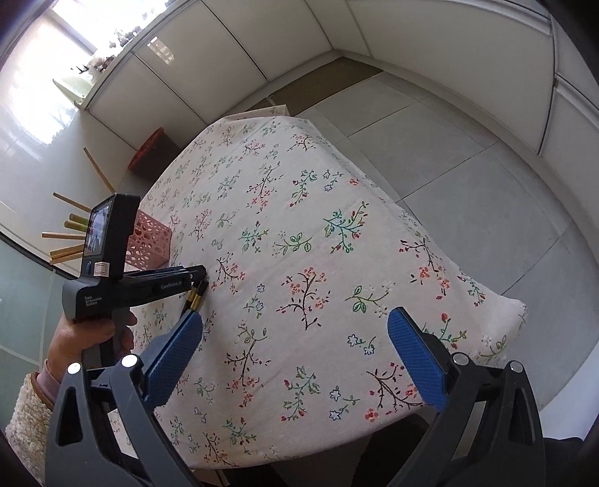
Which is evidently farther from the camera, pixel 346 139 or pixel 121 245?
pixel 346 139

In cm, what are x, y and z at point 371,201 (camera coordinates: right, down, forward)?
(7.3, -4.5, 21.1)

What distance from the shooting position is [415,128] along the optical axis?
0.535 metres

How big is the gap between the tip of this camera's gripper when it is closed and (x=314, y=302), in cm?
7.2

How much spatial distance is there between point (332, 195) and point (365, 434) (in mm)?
227

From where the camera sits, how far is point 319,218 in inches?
9.15

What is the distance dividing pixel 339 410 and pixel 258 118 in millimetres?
475

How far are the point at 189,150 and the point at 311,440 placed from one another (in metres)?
0.592

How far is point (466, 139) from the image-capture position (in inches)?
17.37

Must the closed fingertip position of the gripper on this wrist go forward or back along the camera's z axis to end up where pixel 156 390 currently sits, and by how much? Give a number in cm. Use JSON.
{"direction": "back", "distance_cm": 6.9}

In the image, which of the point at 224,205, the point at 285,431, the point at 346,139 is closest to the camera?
the point at 285,431

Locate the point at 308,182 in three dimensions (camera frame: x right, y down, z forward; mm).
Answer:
(15, -76, 262)

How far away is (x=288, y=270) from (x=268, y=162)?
175 millimetres

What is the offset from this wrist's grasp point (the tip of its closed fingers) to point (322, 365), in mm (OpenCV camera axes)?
(20, 59, 42)

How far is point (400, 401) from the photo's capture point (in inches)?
5.12

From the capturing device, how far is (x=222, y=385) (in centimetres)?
20.4

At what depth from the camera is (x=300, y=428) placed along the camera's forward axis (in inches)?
6.01

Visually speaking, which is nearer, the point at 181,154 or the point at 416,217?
the point at 416,217

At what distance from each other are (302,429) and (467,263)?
0.405 metres

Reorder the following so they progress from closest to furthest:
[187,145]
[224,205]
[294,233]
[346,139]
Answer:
1. [294,233]
2. [224,205]
3. [346,139]
4. [187,145]

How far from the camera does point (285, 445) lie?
149 millimetres

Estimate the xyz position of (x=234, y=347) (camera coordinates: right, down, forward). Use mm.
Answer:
(-62, 102, 217)

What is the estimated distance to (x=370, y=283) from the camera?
0.181 meters

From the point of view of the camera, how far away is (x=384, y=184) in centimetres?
51.8

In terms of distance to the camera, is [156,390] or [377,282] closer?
[156,390]

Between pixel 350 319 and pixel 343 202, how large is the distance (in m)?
0.114

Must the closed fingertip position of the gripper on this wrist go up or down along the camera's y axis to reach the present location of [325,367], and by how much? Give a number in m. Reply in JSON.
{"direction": "down", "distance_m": 0.060}
